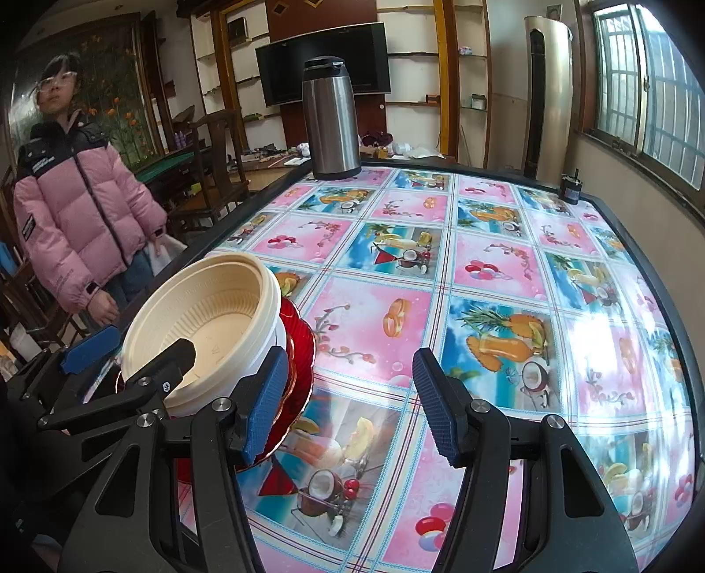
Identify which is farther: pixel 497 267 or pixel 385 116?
pixel 385 116

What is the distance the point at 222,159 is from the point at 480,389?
158.8cm

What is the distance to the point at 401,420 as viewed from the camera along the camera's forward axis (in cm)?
19.7

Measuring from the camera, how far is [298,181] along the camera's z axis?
63.7 cm

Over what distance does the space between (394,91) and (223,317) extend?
245.0cm

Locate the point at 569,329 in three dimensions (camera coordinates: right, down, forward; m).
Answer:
(0.252, 0.047, 0.232)

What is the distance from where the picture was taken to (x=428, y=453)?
173mm

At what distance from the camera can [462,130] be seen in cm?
188.1

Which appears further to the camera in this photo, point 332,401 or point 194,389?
point 332,401

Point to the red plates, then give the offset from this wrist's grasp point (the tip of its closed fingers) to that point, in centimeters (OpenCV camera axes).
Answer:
(300, 348), offset (-4.0, 1.1, 8.1)

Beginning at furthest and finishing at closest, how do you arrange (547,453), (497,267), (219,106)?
(219,106) > (497,267) > (547,453)

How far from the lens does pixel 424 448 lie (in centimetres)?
17.6

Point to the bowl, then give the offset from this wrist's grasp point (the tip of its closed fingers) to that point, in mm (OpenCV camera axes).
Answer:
[207, 326], offset (-133, -1, 99)

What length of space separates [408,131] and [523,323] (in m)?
2.394

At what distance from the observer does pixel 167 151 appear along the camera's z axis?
2.525 meters

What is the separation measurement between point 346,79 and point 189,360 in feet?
2.063

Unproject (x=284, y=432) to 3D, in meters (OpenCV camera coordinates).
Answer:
(-0.042, 0.094, 0.156)

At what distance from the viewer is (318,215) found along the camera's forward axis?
1.555ft

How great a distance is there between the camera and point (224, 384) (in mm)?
136
